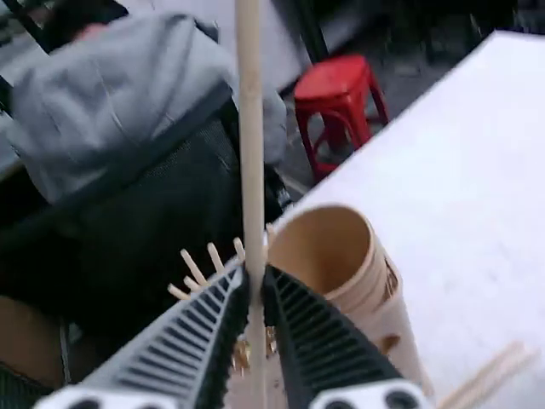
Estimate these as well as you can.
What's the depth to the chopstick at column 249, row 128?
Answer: About 11.5 centimetres.
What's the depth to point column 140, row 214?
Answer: About 53.7 centimetres.
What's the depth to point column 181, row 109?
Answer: About 59.6 centimetres.
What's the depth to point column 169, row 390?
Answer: About 8.3 centimetres.
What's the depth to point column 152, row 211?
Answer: About 54.6 centimetres.
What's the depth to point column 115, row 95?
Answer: About 55.7 centimetres.
